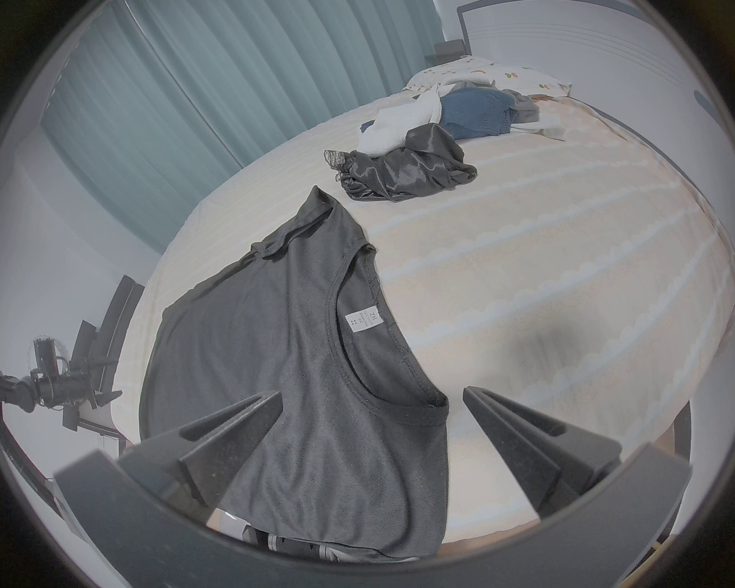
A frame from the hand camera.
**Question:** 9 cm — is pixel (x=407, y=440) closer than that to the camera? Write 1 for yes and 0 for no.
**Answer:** 0

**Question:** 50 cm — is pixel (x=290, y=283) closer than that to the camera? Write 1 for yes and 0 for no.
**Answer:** 1

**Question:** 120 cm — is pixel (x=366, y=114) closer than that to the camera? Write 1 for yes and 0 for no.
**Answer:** 1

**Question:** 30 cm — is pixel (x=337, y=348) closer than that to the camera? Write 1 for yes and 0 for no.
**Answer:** 1

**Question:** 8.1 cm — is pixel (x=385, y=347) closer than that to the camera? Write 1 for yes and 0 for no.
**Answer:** 0

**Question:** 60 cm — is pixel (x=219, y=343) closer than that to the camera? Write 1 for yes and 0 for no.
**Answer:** 1

